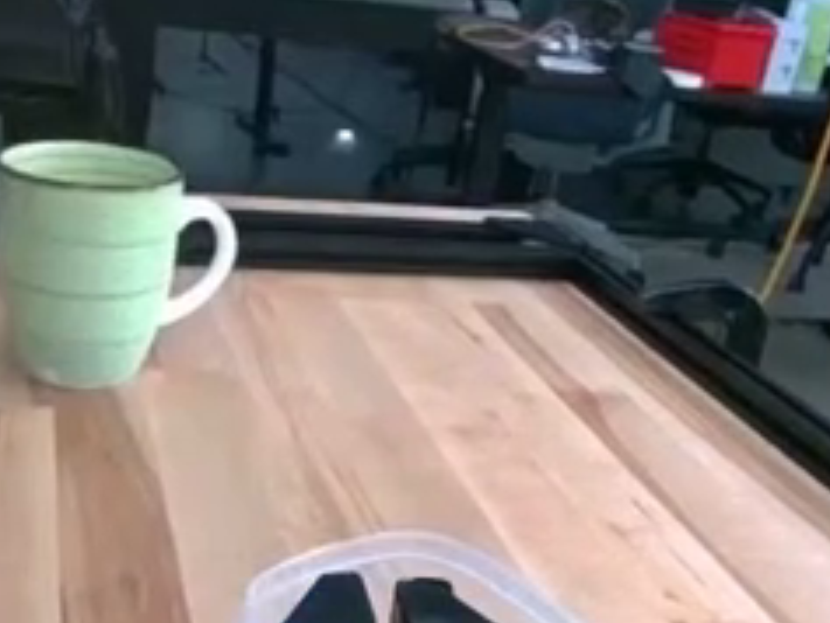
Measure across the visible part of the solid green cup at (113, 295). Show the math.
Physical size ≈ 12.1 cm
Edge pixels: (113, 148), (113, 383)
Size in pixels = 383 - 148 = 235 px
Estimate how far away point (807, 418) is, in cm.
59.6
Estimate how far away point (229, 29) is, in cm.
127.1
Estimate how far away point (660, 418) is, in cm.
60.2
